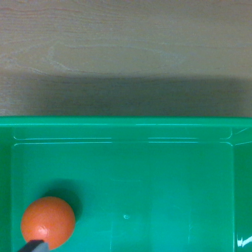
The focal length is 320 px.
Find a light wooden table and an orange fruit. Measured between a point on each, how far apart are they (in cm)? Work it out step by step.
Light wooden table: at (143, 47), depth ≈ 51.3 cm
Orange fruit: at (48, 221), depth ≈ 42.8 cm
Offset in the image plane ≈ 28.1 cm
Depth offset = 51.3 - 42.8 = 8.5 cm
Straight-line distance = sqrt(offset in the image plane^2 + depth offset^2) = sqrt(28.1^2 + 8.5^2) = 29.4 cm
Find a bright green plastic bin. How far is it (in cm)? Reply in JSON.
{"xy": [143, 123], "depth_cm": 38.6}
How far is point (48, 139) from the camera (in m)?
0.494
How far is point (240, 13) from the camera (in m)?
0.527
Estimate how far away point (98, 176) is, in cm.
50.4
